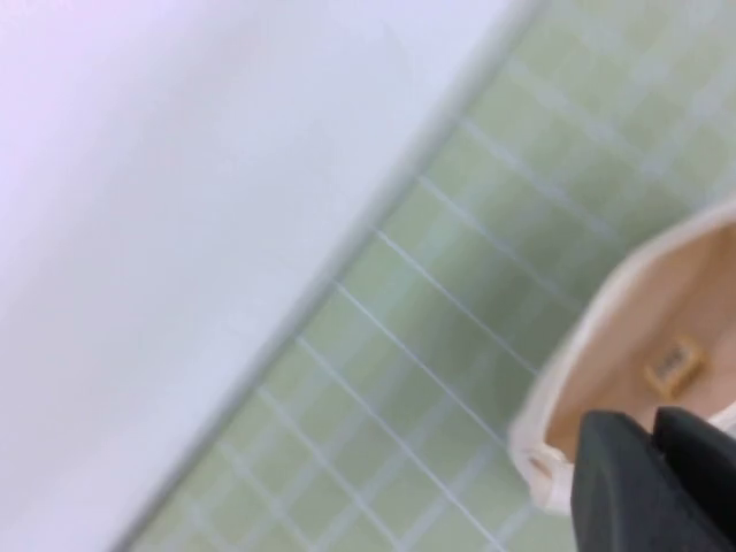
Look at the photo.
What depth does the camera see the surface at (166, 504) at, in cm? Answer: I'd say 59.4 centimeters.
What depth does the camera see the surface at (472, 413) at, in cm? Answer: I'd say 52.4 centimeters.
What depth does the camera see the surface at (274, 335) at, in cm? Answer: I'd say 54.4 centimeters.
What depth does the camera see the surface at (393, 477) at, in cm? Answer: I'd say 53.1 centimeters.
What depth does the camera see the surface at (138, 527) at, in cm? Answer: I'd say 57.8 centimeters.
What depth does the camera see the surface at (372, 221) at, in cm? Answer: I'd say 55.3 centimeters.
